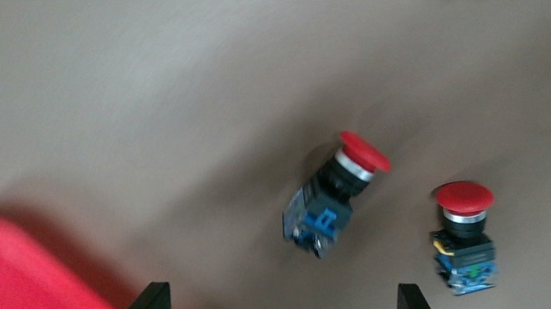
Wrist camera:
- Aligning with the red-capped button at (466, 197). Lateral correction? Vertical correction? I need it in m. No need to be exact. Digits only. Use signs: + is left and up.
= -0.12, +0.02
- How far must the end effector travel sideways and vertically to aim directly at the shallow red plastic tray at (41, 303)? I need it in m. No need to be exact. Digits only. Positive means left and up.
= +0.17, -0.05
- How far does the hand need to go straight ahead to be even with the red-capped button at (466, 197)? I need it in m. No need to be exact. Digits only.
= 0.11
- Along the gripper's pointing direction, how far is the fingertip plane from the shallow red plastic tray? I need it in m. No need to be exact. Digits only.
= 0.09
